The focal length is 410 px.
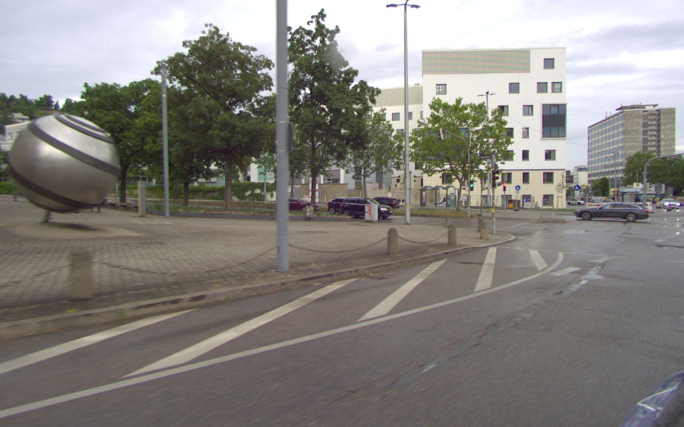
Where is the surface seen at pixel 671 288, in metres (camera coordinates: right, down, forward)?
(5.76, 1.27, 7.51)

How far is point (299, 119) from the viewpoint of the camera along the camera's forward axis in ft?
88.7

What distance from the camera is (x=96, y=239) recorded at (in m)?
11.2

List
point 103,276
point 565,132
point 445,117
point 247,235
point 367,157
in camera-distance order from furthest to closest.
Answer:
point 565,132, point 367,157, point 445,117, point 247,235, point 103,276

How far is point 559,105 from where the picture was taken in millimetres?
70726

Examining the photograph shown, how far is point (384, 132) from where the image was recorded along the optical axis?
4095cm

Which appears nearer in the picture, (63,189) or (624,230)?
(63,189)

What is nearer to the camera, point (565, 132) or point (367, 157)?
point (367, 157)

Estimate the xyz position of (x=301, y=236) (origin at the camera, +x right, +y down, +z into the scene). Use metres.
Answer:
(-1.42, 0.77, 14.18)

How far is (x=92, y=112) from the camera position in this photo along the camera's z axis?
29952 mm

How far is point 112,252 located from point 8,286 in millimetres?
3361

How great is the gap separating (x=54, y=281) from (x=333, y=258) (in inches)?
215

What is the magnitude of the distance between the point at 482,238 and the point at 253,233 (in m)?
8.90

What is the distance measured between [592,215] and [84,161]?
119 ft

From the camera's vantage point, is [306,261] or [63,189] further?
[63,189]

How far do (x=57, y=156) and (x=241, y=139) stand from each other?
1248 centimetres

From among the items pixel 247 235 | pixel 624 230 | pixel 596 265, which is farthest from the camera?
pixel 624 230

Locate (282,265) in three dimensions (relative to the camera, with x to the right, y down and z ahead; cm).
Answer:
(-115, 98, 791)

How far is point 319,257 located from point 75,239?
711cm

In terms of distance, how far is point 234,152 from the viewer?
30.7m

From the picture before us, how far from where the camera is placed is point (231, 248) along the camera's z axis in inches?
418

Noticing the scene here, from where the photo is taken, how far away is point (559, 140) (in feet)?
232

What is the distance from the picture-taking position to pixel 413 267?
32.1ft
